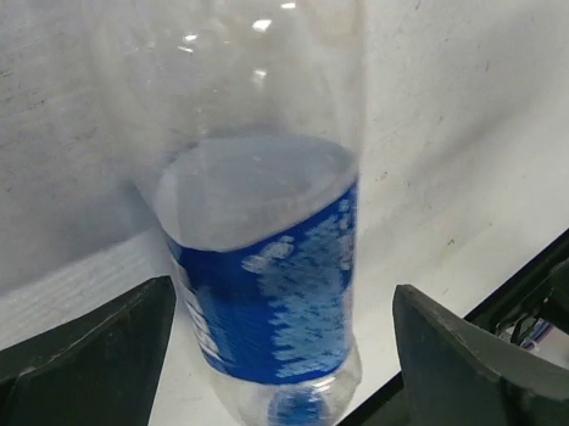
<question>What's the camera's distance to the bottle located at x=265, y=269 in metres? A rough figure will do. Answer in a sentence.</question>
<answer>I'd say 0.14 m.</answer>
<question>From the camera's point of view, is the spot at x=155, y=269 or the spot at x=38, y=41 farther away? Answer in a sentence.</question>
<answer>The spot at x=155, y=269 is the more distant one.</answer>
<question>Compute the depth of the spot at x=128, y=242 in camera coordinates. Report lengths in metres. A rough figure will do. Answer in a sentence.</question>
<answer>That's 0.17 m.</answer>
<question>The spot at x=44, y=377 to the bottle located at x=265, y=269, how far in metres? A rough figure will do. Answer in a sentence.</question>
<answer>That's roughly 0.07 m.</answer>
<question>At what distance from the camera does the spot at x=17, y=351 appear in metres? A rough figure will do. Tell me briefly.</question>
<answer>Estimated at 0.09 m.</answer>
